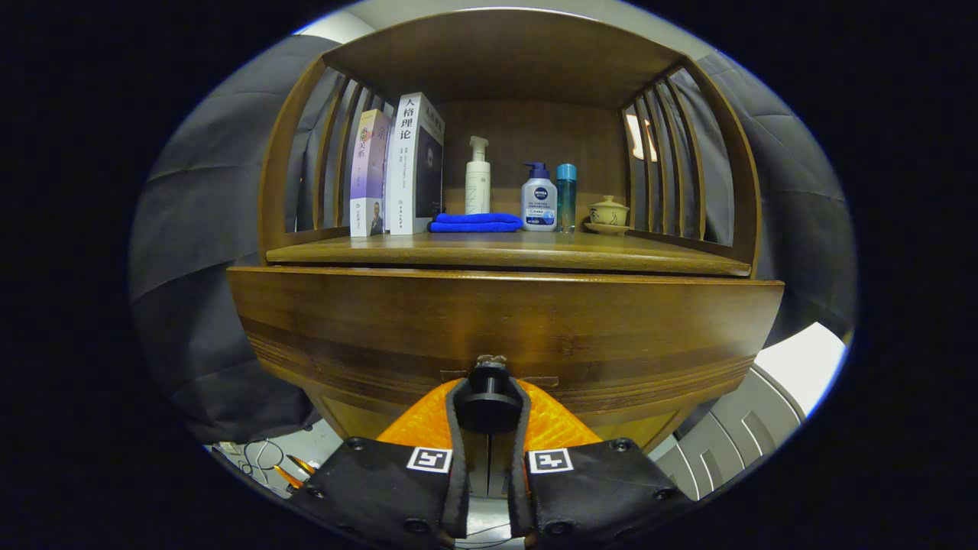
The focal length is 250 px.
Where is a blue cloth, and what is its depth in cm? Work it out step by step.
Location: (493, 222)
Endpoints: (431, 222), (521, 222)
Size in pixels = 521 - 431 = 90 px
True size ≈ 13.2 cm
Depth = focal length · true size / size in pixels = 250 · 13.2 / 90 = 36.7 cm
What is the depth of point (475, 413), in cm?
11.4
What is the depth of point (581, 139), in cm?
43.0
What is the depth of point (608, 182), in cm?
45.4
